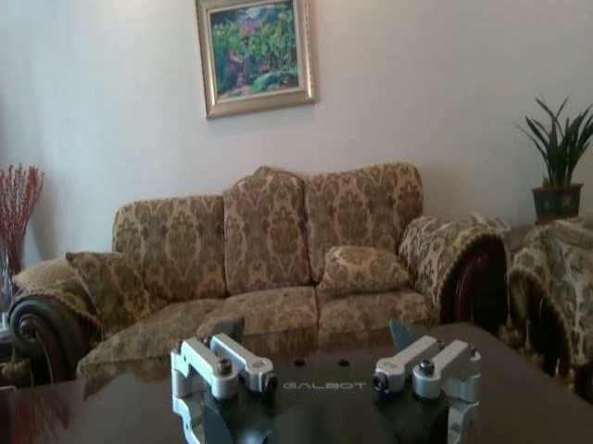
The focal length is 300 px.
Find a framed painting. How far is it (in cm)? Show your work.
Pixel: (254, 42)
Endpoints: (201, 59), (311, 51)
Apparent span = sqrt((311 - 201)^2 + (59 - 51)^2) = 110 px
Physical span ≈ 78.8 cm
Depth = focal length * physical span / apparent span = 300 * 78.8 / 110 = 214.9 cm
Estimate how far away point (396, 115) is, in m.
2.148
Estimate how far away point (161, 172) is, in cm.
222.2
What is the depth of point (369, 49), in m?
2.138
